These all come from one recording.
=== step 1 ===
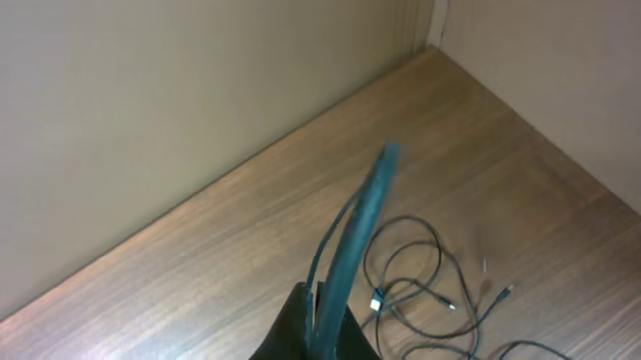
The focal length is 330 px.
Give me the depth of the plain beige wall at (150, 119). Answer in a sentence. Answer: The plain beige wall at (150, 119) lies at roughly 0.444 m from the camera.
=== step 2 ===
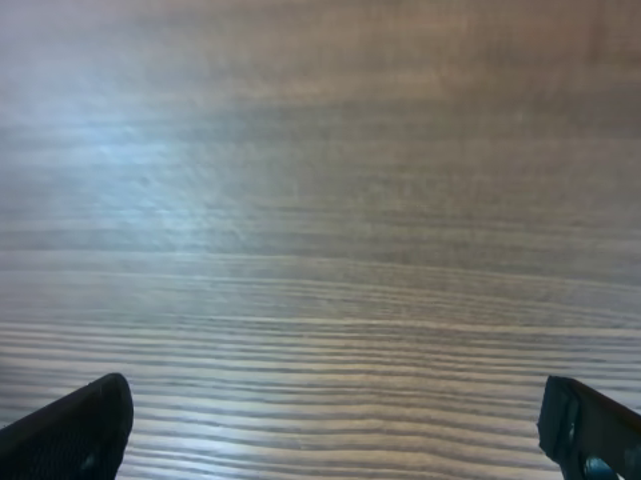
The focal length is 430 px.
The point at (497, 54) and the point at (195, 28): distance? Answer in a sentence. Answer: The distance of the point at (497, 54) from the point at (195, 28) is about 0.168 m.
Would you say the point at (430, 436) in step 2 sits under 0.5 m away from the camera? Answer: yes
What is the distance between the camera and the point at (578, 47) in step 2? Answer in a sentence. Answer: Measured from the camera, the point at (578, 47) in step 2 is 0.203 m away.
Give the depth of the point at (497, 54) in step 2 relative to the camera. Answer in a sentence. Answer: The picture puts the point at (497, 54) in step 2 at a depth of 0.212 m.
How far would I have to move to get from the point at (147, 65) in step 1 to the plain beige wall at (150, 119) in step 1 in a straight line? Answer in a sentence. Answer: The estimated distance from the plain beige wall at (150, 119) in step 1 to the point at (147, 65) in step 1 is 0.085 m.
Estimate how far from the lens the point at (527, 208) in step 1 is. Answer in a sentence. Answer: From the lens, the point at (527, 208) in step 1 is about 0.493 m away.
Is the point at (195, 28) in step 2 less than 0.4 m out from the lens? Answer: yes
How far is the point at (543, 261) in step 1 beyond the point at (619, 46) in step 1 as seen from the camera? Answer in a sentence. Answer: The additional distance from the camera to the point at (543, 261) in step 1, beyond the point at (619, 46) in step 1, is 0.082 m.
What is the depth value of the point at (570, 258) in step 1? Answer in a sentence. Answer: The depth of the point at (570, 258) in step 1 is 0.455 m.
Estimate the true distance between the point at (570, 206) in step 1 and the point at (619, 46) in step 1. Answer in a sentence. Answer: The vector from the point at (570, 206) in step 1 to the point at (619, 46) in step 1 has a length of 0.225 m.
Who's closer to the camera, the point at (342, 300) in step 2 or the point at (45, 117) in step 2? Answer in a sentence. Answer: Between the point at (342, 300) in step 2 and the point at (45, 117) in step 2, the one more in the foreground is the point at (342, 300) in step 2.
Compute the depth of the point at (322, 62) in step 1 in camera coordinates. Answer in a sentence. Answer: From the lens, the point at (322, 62) in step 1 is about 0.544 m away.
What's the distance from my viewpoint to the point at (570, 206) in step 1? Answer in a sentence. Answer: The distance between the camera and the point at (570, 206) in step 1 comes out to 0.483 m.
